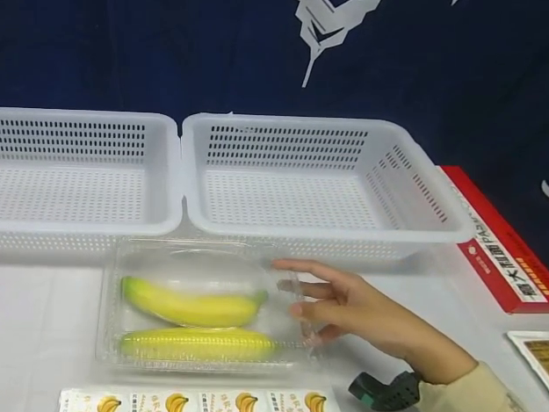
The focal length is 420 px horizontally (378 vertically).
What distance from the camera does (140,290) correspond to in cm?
49.2

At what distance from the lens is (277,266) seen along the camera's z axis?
47.7 centimetres

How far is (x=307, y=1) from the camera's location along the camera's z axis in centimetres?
55.0

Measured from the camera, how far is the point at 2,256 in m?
0.48

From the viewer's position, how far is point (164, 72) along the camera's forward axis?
1.900 ft

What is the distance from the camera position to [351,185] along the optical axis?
75.8cm

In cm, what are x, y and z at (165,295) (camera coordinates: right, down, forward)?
(-12.7, 12.0, 49.2)

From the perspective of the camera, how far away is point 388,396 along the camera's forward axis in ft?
1.43

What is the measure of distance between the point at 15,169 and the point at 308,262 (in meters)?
0.48

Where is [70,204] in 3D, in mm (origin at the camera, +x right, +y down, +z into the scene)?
(-302, -2, 581)

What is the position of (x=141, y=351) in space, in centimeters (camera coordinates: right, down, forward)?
(-12.3, 15.5, 38.6)

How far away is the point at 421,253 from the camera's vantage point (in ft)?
2.20

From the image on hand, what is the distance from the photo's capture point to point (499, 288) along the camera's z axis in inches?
25.29

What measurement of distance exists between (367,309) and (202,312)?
180 mm
